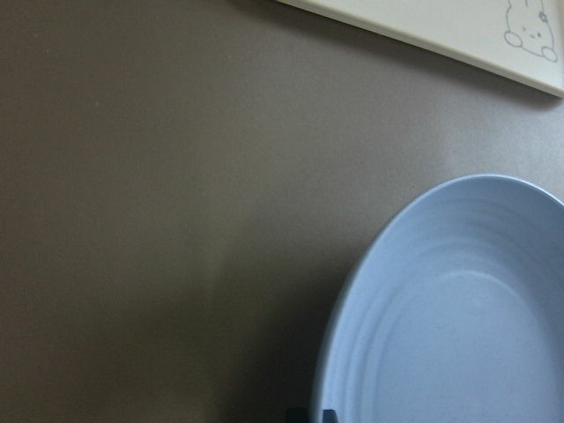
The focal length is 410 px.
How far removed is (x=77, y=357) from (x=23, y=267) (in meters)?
0.040

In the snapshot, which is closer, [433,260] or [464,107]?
[433,260]

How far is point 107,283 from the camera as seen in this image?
0.541 feet

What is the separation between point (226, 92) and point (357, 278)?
0.360 ft

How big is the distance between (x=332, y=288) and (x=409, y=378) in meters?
0.054

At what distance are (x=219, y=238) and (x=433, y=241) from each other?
10.2 centimetres

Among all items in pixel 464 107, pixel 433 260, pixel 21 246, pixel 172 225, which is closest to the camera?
pixel 21 246

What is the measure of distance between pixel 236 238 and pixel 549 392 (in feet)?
0.645

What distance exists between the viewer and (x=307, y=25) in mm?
230

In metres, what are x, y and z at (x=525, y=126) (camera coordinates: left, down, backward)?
(-0.173, -0.062, -0.291)

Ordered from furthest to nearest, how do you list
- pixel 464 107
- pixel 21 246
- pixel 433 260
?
pixel 464 107 → pixel 433 260 → pixel 21 246

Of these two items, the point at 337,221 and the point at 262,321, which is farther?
the point at 337,221

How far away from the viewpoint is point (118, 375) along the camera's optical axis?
0.525ft

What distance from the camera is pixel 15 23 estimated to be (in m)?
0.170

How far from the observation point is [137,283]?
0.169 meters

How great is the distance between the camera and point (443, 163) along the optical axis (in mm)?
251

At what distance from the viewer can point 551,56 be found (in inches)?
12.50

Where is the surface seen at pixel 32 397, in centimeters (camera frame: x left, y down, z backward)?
(9.1, 6.7, -14.8)

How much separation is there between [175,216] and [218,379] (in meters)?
0.072

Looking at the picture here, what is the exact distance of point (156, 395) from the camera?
164mm

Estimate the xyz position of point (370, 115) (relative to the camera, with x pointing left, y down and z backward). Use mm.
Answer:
(-51, -57, -236)

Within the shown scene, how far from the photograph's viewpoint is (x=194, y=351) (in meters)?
0.173

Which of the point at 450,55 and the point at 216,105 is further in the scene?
the point at 450,55
